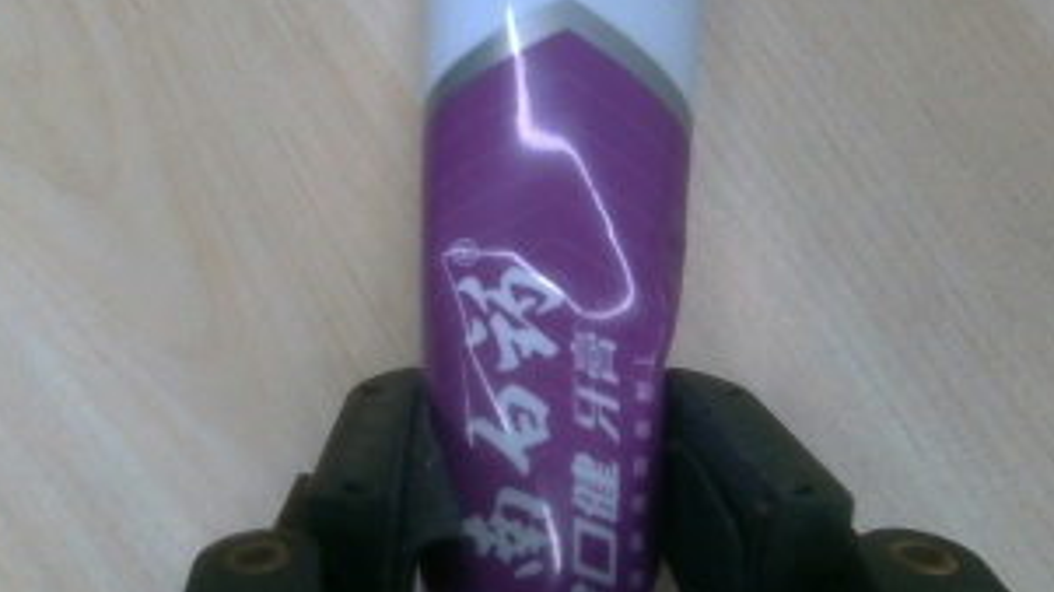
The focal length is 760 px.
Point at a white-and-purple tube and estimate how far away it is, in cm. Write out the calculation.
Location: (562, 33)
Edges: (427, 375), (658, 380)
Size in pixels = √((658 − 427)² + (380 − 375)²) = 231 px
True size ≈ 2.6 cm
Depth = focal length × true size / size in pixels = 760 × 2.6 / 231 = 8.6 cm
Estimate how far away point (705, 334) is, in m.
0.115
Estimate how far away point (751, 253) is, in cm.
11.5
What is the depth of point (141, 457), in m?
0.121
